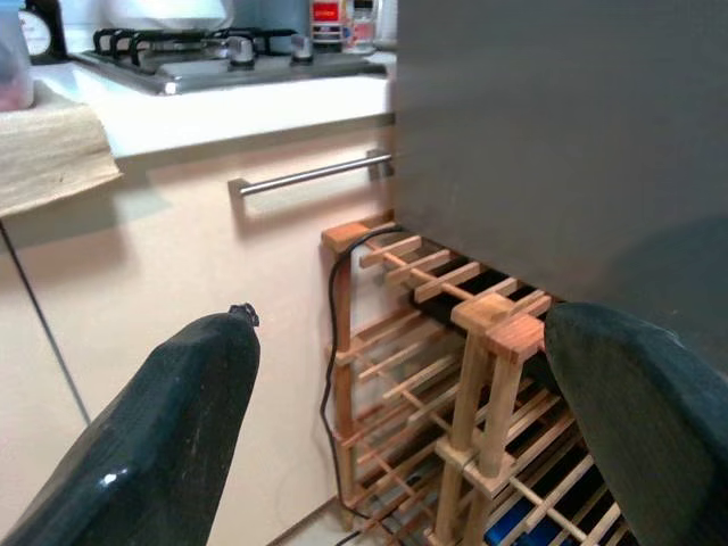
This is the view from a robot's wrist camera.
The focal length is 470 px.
Query: which is deeper the spot at (x=350, y=471) or the spot at (x=87, y=395)
Result: The spot at (x=350, y=471).
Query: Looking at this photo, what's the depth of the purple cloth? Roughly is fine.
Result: I don't see any purple cloth in this image.
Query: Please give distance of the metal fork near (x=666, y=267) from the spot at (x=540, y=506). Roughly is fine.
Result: I'd need a view that shows the metal fork, and this one doesn't.
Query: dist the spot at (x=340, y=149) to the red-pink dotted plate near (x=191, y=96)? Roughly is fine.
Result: I'd need a view that shows the red-pink dotted plate, and this one doesn't.
Query: At what distance from the camera does the spot at (x=173, y=36) appear? Roughly is fine.
Result: 26 in.
